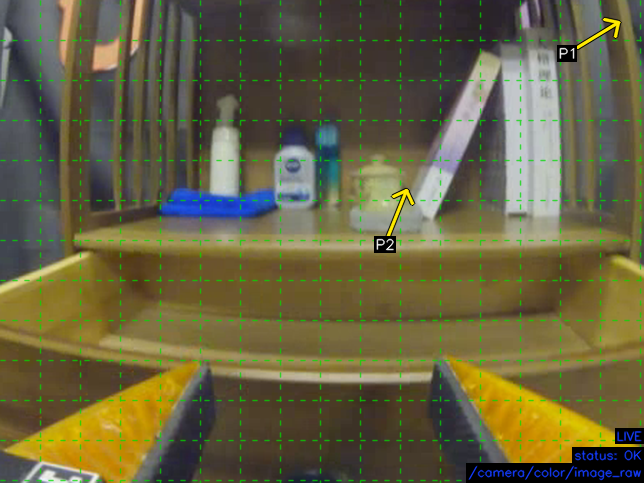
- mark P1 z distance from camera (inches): 12
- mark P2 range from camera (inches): 27
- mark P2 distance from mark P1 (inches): 17
